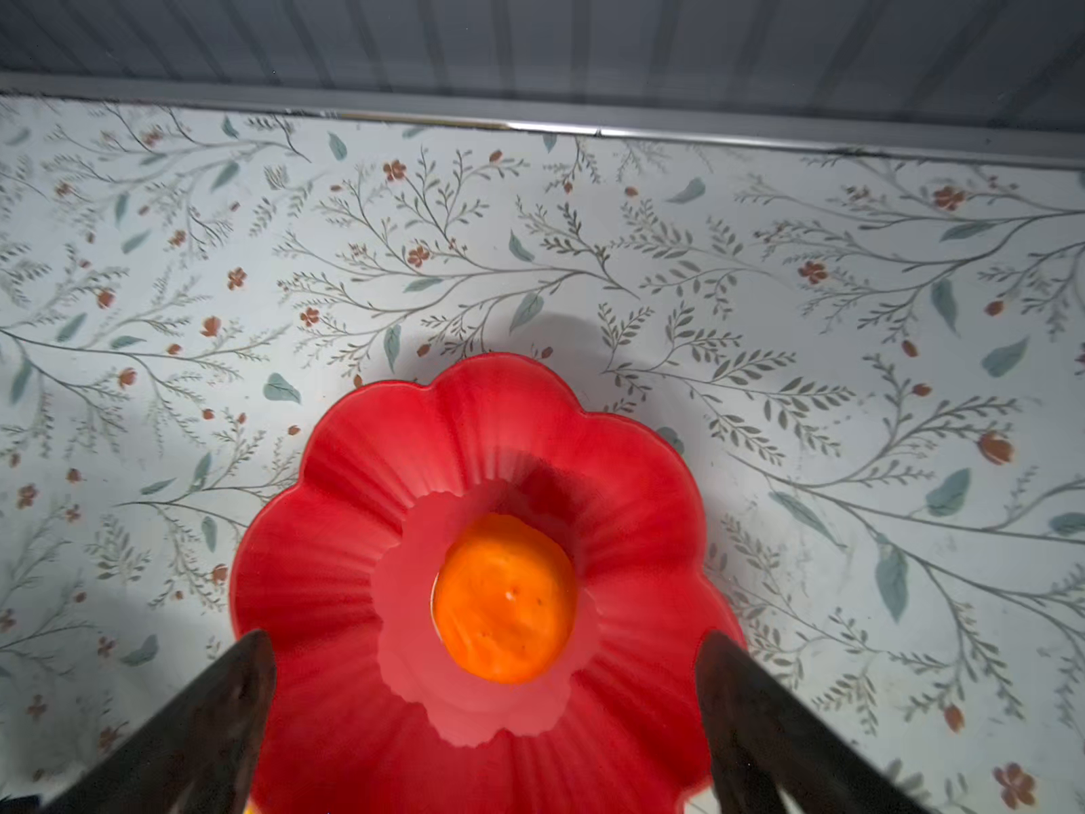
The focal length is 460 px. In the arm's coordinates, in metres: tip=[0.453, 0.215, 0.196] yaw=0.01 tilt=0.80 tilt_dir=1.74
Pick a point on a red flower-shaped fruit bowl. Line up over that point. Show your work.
Red flower-shaped fruit bowl: at (390, 730)
Going straight down, the gripper lands at: (525, 605)
Offset right in the picture ≈ -0.081 m
Offset up in the picture ≈ -0.065 m
Picture right, in the arm's axes = (cos(yaw), sin(yaw)) = (cos(0.01), sin(0.01)) = (1.000, 0.010)
Picture up, in the arm's axes = (-sin(yaw), cos(yaw)) = (-0.010, 1.000)
Move = offset right × picture right + offset up × picture up = -0.081 × (1.000, 0.010) + (-0.065) × (-0.010, 1.000) = (-0.080, -0.066) m
Goal = tip + move = (0.453, 0.215) + (-0.080, -0.066) = (0.373, 0.149) m
Distance to move = √((-0.080)² + (-0.066)²) = 0.104 m
Lined up to begin with (within 0.02 m)? 0.104 ≥ 0.02, so no
